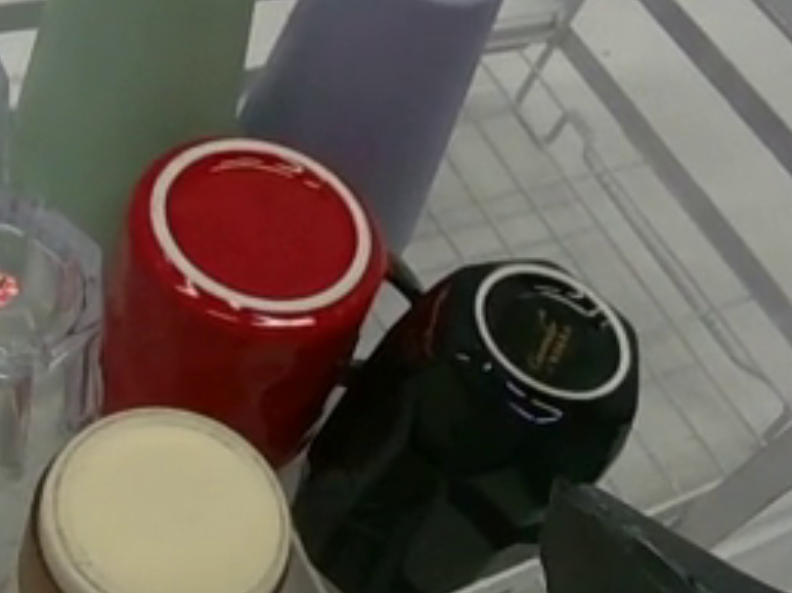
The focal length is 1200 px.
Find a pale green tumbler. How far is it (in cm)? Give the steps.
Location: (142, 35)
Edge pixels: (39, 37), (238, 89)
Size in pixels = √((238 - 39)² + (89 - 37)²) = 206 px
Actual size ≈ 6.6 cm
Depth = focal length · actual size / size in pixels = 1200 · 6.6 / 206 = 38.4 cm
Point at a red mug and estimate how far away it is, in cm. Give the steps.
Location: (250, 262)
Edge pixels: (117, 254), (360, 330)
Size in pixels = √((360 - 117)² + (330 - 254)²) = 255 px
Actual size ≈ 7.6 cm
Depth = focal length · actual size / size in pixels = 1200 · 7.6 / 255 = 35.8 cm
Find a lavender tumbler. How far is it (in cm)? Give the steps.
Location: (366, 81)
Edge pixels: (294, 8), (463, 96)
Size in pixels = √((463 - 294)² + (96 - 8)²) = 191 px
Actual size ≈ 6.6 cm
Depth = focal length · actual size / size in pixels = 1200 · 6.6 / 191 = 41.5 cm
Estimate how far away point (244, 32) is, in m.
0.384
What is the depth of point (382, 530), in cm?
36.9
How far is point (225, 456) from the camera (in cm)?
31.4
